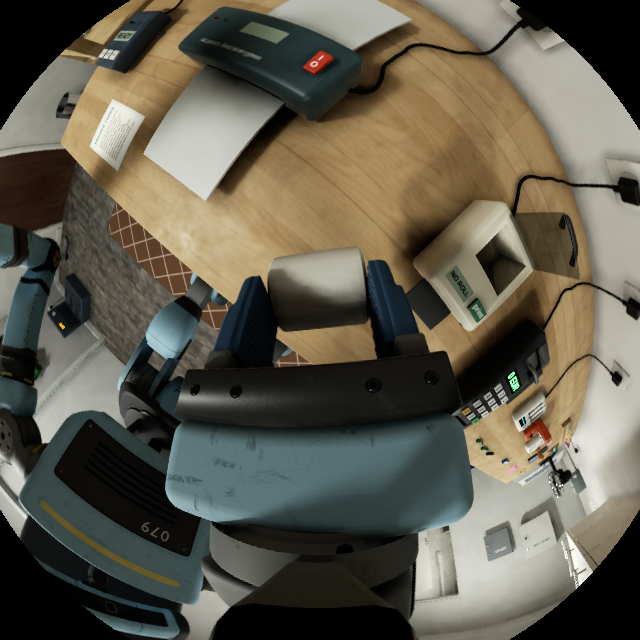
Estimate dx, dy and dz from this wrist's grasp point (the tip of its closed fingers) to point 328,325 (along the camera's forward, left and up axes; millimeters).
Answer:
(10, -6, -19)

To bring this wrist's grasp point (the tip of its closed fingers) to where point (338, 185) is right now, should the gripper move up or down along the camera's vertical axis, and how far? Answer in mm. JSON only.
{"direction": "up", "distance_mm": 149}

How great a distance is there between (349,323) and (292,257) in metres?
0.054

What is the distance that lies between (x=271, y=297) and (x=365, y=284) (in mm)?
54

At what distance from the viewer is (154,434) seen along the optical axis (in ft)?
1.529

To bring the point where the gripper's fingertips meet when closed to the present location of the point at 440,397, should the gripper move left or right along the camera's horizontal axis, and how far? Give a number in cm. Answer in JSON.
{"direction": "right", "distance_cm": 3.5}

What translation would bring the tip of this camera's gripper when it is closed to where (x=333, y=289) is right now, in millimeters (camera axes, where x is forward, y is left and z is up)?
(-8, -9, 1)

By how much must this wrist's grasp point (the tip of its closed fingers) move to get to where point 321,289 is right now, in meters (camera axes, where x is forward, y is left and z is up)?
(-0.007, -0.002, 0.001)

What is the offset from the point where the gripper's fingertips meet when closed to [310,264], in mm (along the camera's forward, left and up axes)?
(-4, 4, 16)

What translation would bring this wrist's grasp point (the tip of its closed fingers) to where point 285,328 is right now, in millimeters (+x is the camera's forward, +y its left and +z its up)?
(11, 21, -21)

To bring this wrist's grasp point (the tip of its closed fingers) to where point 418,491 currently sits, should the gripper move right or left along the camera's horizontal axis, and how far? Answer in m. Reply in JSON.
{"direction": "right", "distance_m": 0.025}

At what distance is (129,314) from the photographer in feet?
4.730

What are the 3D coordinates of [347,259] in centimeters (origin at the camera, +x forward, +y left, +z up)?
(12.4, -1.6, 3.5)

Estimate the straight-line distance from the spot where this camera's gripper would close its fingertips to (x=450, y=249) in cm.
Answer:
17.4

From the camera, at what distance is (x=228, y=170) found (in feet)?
0.763

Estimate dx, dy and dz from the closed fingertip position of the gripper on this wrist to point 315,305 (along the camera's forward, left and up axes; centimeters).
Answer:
(-0.4, 0.1, -0.8)

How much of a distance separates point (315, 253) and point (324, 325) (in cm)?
4.5

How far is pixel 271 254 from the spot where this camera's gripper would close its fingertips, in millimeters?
185

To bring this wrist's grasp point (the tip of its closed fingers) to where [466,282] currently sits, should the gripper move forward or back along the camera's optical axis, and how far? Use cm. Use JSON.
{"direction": "forward", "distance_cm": 8.2}

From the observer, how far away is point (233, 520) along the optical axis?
0.040m
